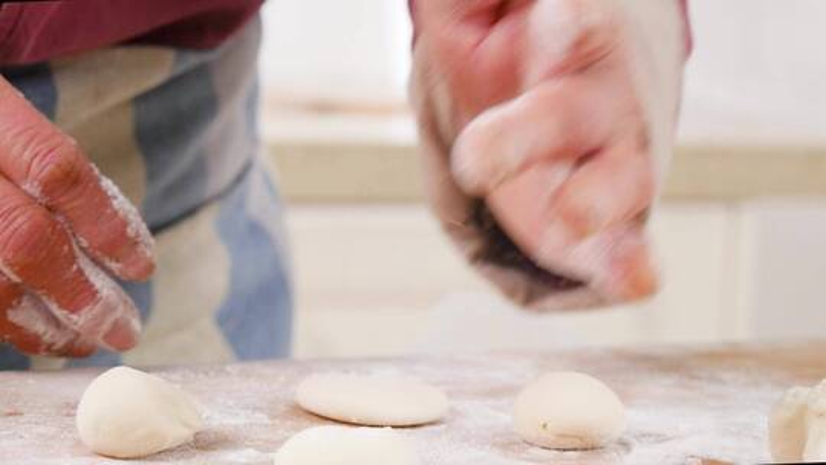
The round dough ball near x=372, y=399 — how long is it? Roughly 6.5 centimeters.
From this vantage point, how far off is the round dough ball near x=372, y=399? Roughly 83.1 centimeters.
